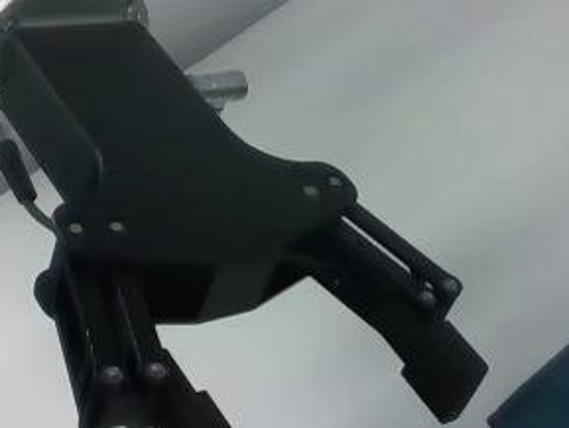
Find the distance between point 412,229 and the camera. [cm] Answer: 51.5
In this image, which is closer: point 317,348 or point 471,373? Answer: point 471,373
Compute the depth of point 536,338 in camera coordinates. [cm] Answer: 42.2
closest to cam between point 119,413 and point 34,304? Answer: point 119,413
I want to know how far point 471,373 is from point 536,338. [cm] Answer: 15.3
distance from camera to point 312,137, in cm? Answer: 63.2
